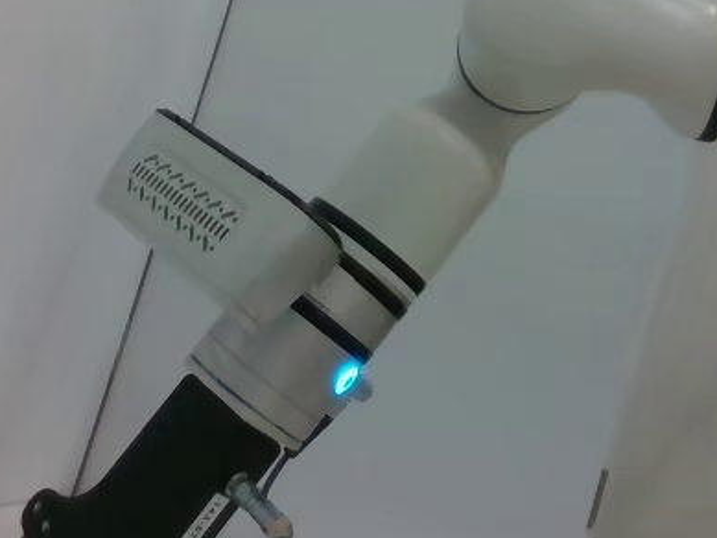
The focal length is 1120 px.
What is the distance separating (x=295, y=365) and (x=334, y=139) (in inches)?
19.48

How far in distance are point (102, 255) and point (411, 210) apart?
0.47 metres

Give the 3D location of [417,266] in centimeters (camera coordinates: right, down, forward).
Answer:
(2.3, -0.1, 44.4)

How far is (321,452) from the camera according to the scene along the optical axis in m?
0.87

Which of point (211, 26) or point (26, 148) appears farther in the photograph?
point (211, 26)

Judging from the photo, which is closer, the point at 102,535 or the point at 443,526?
the point at 102,535

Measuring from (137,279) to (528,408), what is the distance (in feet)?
1.08

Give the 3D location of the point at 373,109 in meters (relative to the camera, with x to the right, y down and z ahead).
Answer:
(0.012, -0.128, 0.894)

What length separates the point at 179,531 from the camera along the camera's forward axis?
42.3cm

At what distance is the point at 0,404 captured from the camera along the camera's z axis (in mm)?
789

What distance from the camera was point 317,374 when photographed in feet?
1.40

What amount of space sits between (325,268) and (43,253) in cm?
41.5

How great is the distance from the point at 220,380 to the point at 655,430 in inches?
59.50

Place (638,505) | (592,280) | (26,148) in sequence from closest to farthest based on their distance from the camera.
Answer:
(26,148) < (592,280) < (638,505)

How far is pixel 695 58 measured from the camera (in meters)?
0.41

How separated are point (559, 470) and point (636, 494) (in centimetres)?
105.5

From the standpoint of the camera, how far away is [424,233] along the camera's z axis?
0.44 m

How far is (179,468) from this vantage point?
424mm

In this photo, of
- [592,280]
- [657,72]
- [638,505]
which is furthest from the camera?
[638,505]

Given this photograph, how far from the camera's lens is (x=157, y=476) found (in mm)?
425

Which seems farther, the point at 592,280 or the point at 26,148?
the point at 592,280

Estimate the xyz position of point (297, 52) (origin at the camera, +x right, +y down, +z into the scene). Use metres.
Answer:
(-0.050, -0.178, 0.915)

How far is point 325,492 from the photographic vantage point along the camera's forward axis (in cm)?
86.6
